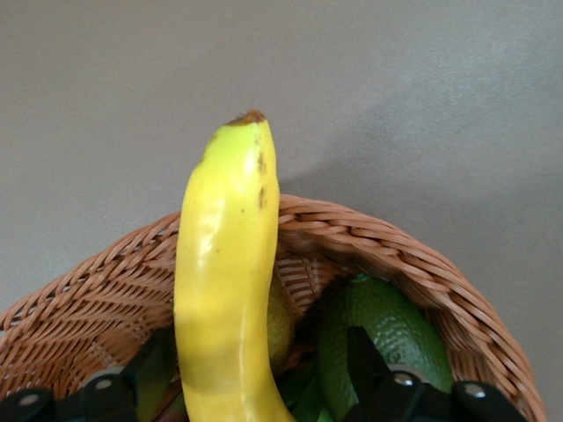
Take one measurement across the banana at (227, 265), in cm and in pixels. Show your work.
Real size ≈ 3.6 cm
Endpoints: (175, 267), (274, 265)
Apparent size = √((274 - 175)² + (267 - 265)²) = 99 px
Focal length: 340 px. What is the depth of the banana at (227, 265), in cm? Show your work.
Depth = focal length × real size / apparent size = 340 × 3.6 / 99 = 12.4 cm
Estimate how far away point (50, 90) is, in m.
0.238
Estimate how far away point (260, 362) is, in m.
0.131
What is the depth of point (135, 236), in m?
0.169
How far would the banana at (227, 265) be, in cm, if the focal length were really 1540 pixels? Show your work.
Depth = focal length × real size / apparent size = 1540 × 3.6 / 99 = 56.0 cm
